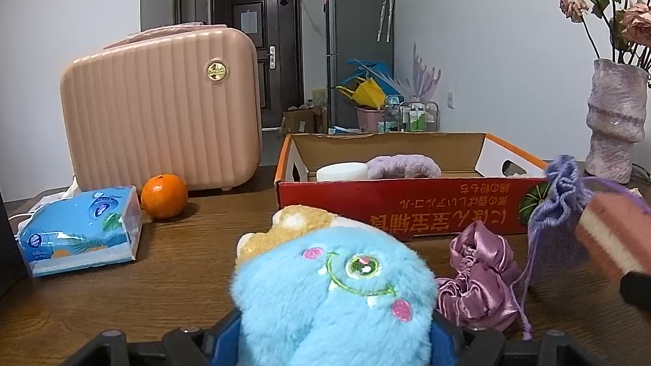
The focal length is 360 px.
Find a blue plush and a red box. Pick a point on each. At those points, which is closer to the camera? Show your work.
Blue plush: pixel (335, 311), depth ≈ 12.4 cm
Red box: pixel (409, 210), depth ≈ 35.2 cm
Comparison: 12.4 < 35.2
Answer: blue plush
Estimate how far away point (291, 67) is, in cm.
440.4
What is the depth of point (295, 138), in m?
0.54
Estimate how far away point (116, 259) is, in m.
0.33
